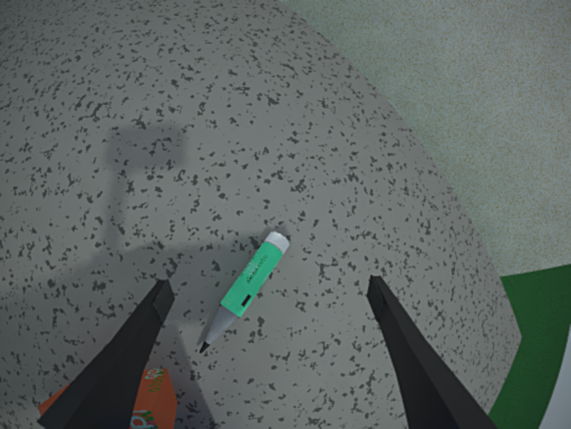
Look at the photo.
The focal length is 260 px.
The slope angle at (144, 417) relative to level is 1 degree.
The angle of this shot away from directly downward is 24 degrees.
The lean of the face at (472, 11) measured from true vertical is 0 degrees.
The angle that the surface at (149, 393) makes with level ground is 90 degrees.
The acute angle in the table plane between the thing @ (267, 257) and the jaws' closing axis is 54 degrees.
